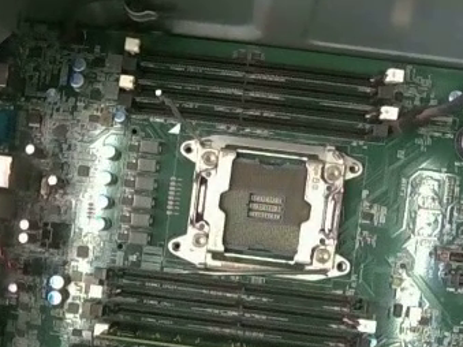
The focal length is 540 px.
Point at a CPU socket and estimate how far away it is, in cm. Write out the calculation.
Pixel: (267, 206)
Opposite edges: (191, 200), (339, 217)
Span in the image = sqrt((339 - 191)**2 + (217 - 200)**2) = 149 px
Actual span ~ 8.5 cm
Distance = focal length * actual span / span in the image = 540 * 8.5 / 149 = 30.8 cm
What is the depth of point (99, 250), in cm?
31.6
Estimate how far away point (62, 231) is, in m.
0.316
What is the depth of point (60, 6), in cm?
29.2
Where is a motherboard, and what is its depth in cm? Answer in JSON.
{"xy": [224, 217], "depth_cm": 30.7}
